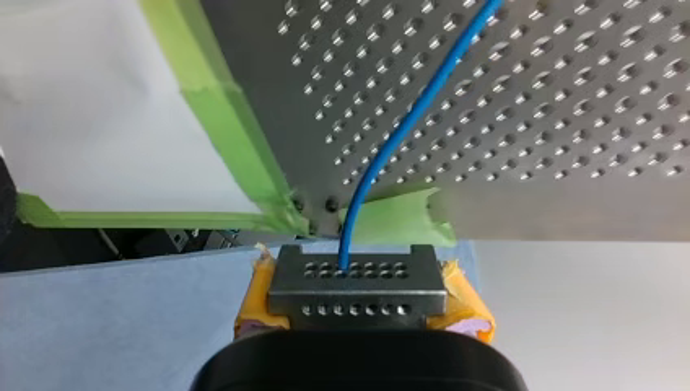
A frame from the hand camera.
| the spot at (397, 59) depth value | 269 mm |
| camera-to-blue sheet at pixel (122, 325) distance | 509 mm |
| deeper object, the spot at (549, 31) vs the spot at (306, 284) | The spot at (549, 31) |
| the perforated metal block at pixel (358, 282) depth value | 114 mm |
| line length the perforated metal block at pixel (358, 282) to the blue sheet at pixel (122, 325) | 471 mm |
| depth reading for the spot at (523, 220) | 344 mm |
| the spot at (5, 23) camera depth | 329 mm |
